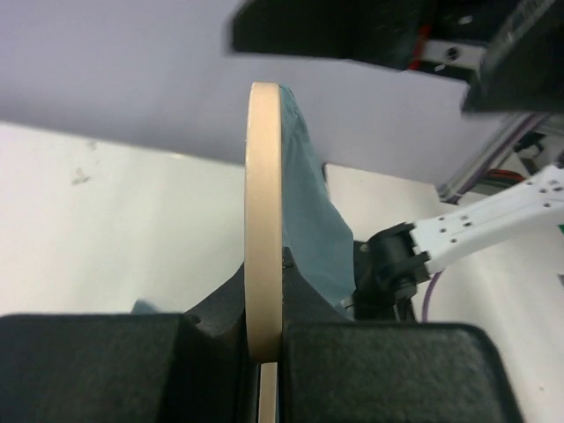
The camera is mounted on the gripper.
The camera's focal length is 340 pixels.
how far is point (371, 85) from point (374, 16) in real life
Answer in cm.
45.6cm
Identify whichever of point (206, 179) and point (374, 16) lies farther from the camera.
point (206, 179)
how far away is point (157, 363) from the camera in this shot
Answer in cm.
3.6cm
